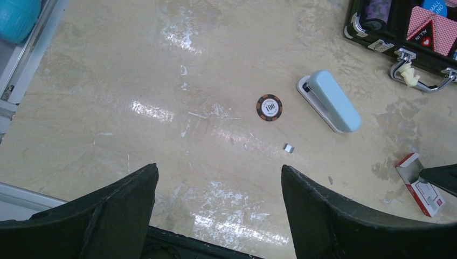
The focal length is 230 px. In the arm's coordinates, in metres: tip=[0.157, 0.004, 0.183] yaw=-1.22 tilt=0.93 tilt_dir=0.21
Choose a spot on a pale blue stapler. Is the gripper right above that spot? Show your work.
Pale blue stapler: pixel (318, 86)
Where the gripper would land: (201, 157)
Offset right in the picture ≈ 0.151 m
Offset up in the picture ≈ 0.097 m
Picture right, in the arm's axes = (cos(yaw), sin(yaw)) = (cos(-1.22), sin(-1.22)) = (0.344, -0.939)
Picture up, in the arm's axes = (-sin(yaw), cos(yaw)) = (0.939, 0.344)
Move = offset right × picture right + offset up × picture up = 0.151 × (0.344, -0.939) + 0.097 × (0.939, 0.344) = (0.143, -0.108) m
Target = tip + move = (0.157, 0.004) + (0.143, -0.108) = (0.300, -0.104) m
Distance to move = √(0.143² + (-0.108)²) = 0.179 m
Lined up (within 0.02 m)? 0.179 ≥ 0.02, so no
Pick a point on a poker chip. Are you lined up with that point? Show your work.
Poker chip: pixel (269, 103)
Where the gripper would land: (201, 157)
Offset right in the picture ≈ 0.098 m
Offset up in the picture ≈ 0.079 m
Picture right, in the arm's axes = (cos(yaw), sin(yaw)) = (cos(-1.22), sin(-1.22)) = (0.344, -0.939)
Picture up, in the arm's axes = (-sin(yaw), cos(yaw)) = (0.939, 0.344)
Move = offset right × picture right + offset up × picture up = 0.098 × (0.344, -0.939) + 0.079 × (0.939, 0.344) = (0.108, -0.065) m
Target = tip + move = (0.157, 0.004) + (0.108, -0.065) = (0.265, -0.061) m
Distance to move = √(0.108² + (-0.065)²) = 0.126 m
Lined up (within 0.02 m)? 0.126 ≥ 0.02, so no
